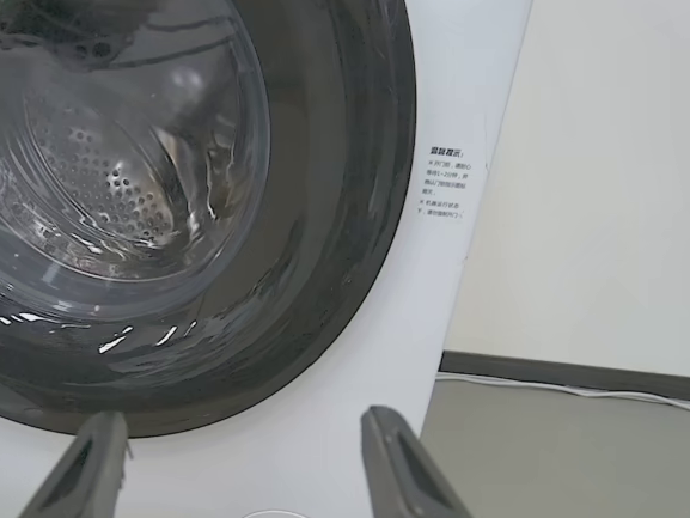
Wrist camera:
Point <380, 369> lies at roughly 47.8 cm from the camera.
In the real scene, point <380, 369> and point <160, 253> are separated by 20.0 cm, point to point.
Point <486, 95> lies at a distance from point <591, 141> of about 55.8 cm.
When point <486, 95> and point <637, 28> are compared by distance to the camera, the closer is point <486, 95>.
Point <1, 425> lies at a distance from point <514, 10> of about 52.8 cm.
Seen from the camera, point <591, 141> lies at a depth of 89.9 cm.
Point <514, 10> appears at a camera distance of 38.4 cm.
